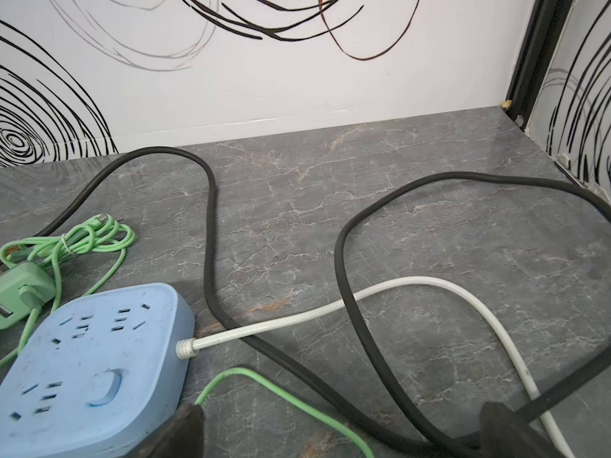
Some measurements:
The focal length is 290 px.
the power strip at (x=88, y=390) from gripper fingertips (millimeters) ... 154
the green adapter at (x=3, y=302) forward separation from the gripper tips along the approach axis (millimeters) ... 111
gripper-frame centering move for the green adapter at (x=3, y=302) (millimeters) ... 254 to the left / 37 down
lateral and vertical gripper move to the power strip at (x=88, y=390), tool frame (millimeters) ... 140 to the left / 45 down
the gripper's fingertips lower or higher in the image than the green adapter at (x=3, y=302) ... lower
